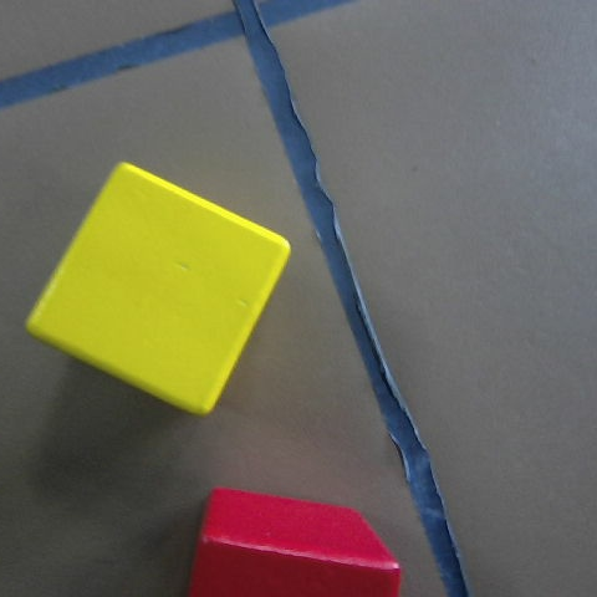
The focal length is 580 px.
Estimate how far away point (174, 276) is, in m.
0.143
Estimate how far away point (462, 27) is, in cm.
20.7
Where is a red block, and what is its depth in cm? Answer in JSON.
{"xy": [265, 546], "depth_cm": 13.2}
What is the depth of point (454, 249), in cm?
19.9
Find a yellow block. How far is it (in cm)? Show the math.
Location: (154, 297)
Opposite edges: (71, 243), (251, 332)
Span in the image = sqrt((251 - 71)^2 + (332 - 243)^2) = 201 px
Actual span ≈ 4.9 cm
Distance = focal length * actual span / span in the image = 580 * 4.9 / 201 = 14.1 cm
